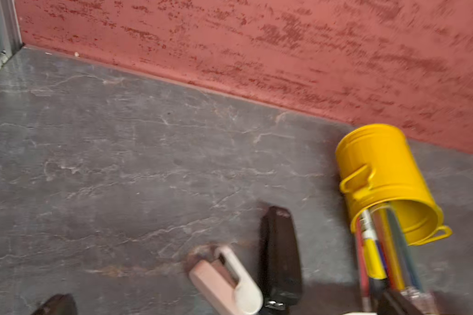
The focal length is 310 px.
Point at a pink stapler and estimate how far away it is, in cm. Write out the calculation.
Position in the image: (222, 280)
Edge pixels: (210, 303), (247, 273)
Size in pixels = √((247 − 210)² + (303 − 273)²) = 48 px
Actual size ≈ 4.2 cm
Depth = focal length × actual size / size in pixels = 310 × 4.2 / 48 = 27.1 cm
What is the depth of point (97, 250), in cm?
30.3
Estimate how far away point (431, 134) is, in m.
0.595
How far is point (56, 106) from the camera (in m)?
0.425
